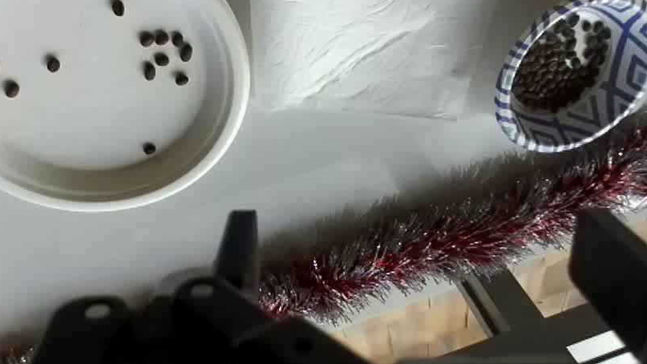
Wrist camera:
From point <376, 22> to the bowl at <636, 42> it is 23.0 centimetres.
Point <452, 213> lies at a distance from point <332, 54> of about 22.9 centimetres.
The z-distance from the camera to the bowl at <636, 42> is 50.2 centimetres.
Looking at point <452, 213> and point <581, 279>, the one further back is point <452, 213>.
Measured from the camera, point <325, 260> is 58.3 centimetres away.
